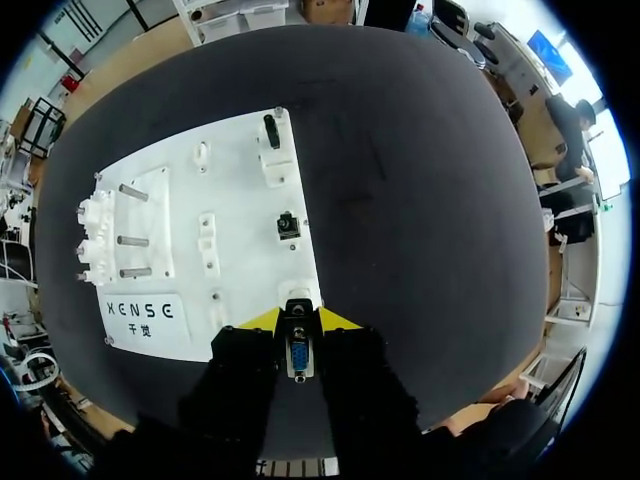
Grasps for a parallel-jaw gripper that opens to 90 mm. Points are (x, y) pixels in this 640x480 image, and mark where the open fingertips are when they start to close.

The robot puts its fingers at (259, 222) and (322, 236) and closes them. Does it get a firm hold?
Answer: Yes

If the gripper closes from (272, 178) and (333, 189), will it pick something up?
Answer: No

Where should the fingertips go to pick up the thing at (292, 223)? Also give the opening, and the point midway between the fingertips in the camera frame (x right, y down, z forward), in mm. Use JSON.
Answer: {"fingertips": [[266, 231], [312, 226]], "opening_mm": 39, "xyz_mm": [-16, -4, 180]}

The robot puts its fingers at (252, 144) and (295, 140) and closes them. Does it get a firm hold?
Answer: Yes

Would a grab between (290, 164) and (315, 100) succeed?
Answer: No

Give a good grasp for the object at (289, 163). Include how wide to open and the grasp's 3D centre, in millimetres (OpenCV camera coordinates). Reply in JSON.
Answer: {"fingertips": [[248, 155], [300, 129]], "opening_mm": 51, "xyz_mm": [-29, -79, 169]}

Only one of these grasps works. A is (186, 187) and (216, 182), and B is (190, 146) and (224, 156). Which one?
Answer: B

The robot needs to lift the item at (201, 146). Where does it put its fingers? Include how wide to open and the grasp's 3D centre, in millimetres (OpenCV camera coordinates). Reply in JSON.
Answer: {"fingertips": [[189, 161], [218, 155]], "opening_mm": 34, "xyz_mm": [-107, -77, 188]}

